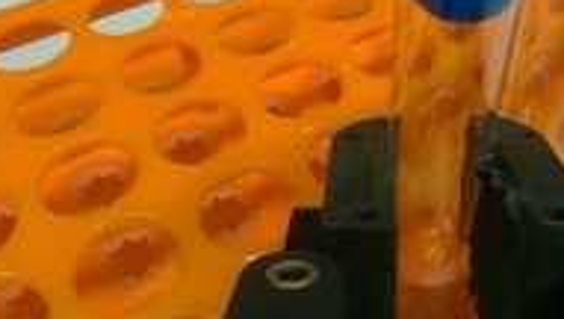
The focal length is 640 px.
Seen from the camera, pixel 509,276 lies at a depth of 7 centimetres.
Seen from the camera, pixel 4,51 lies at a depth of 16 centimetres.
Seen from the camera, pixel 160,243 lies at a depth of 12 centimetres.
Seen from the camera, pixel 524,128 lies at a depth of 9 centimetres.
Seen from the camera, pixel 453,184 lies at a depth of 8 centimetres.
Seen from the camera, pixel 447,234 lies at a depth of 8 centimetres.
